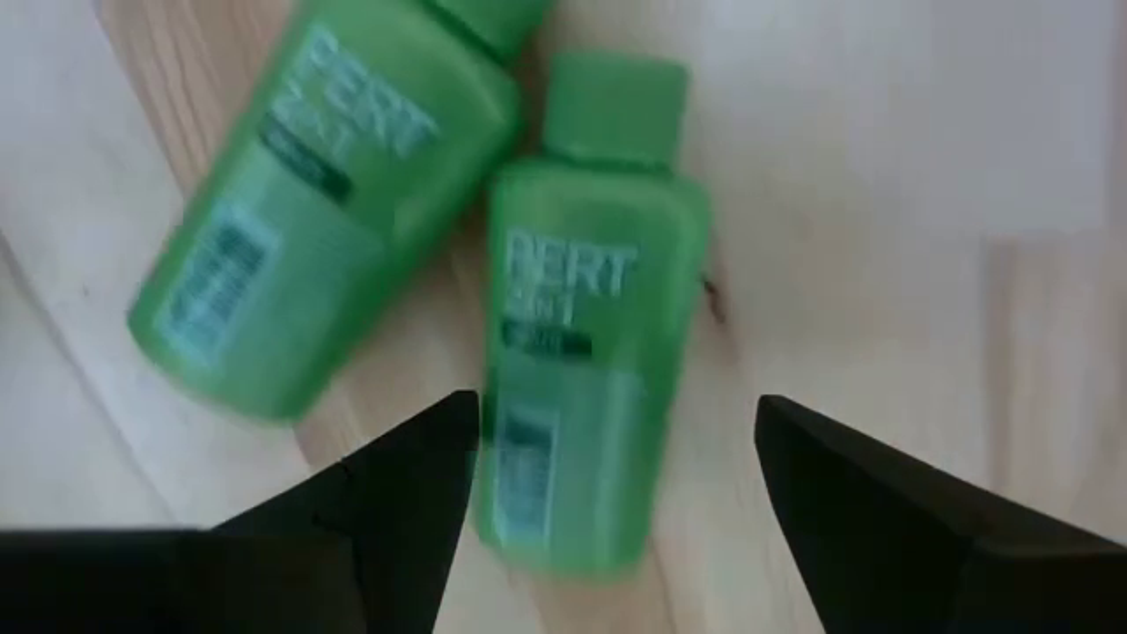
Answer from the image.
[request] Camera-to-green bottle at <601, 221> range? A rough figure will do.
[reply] 9 centimetres
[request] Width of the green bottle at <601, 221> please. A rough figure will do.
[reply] 3 centimetres
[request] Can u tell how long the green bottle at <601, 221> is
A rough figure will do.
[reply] 9 centimetres
